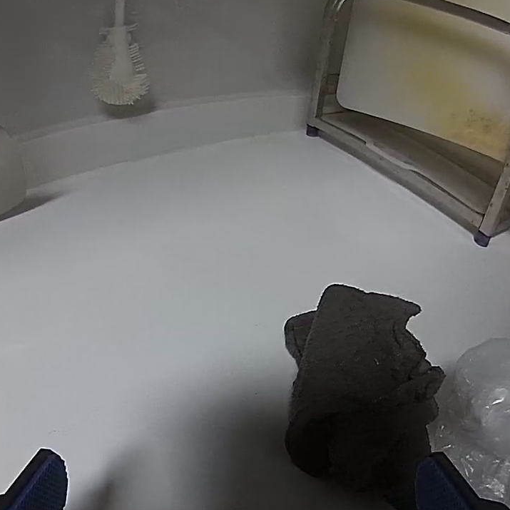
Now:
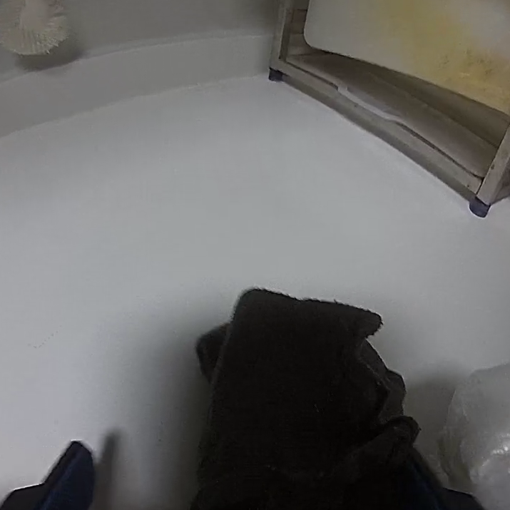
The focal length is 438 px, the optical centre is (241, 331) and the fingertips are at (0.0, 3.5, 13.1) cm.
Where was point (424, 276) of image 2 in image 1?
[439, 291]
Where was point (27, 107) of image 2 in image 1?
[109, 148]
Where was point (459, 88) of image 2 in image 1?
[464, 142]
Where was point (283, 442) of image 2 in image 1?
[354, 380]
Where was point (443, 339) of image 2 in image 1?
[455, 336]
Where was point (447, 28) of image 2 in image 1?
[453, 91]
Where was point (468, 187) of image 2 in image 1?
[472, 223]
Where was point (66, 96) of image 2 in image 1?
[144, 141]
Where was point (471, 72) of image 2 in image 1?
[473, 128]
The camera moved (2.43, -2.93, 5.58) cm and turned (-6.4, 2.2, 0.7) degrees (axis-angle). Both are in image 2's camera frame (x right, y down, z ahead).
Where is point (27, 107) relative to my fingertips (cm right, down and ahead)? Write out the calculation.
Match in image 1: (109, 148)
Lens distortion: too large to triangulate
Depth by eye ≈ 24.1 cm
Right of the camera ≈ -14.4 cm
Down from the camera ≈ -15.1 cm
Offset = (right, down, depth) − fingertips = (-14.4, -15.1, 24.1) − (0.0, 3.5, 13.1) = (-14.4, -18.6, 11.0) cm
Is that point where the fingertips would close? no
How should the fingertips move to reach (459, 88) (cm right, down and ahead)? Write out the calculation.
Match in image 1: (464, 142)
Lens distortion: too large to triangulate
Depth by eye ≈ 21.2 cm
Right of the camera ≈ 13.2 cm
Down from the camera ≈ -14.8 cm
Offset = (right, down, depth) − fingertips = (13.2, -14.8, 21.2) − (0.0, 3.5, 13.1) = (13.2, -18.3, 8.1) cm
Is that point where the fingertips would close? no
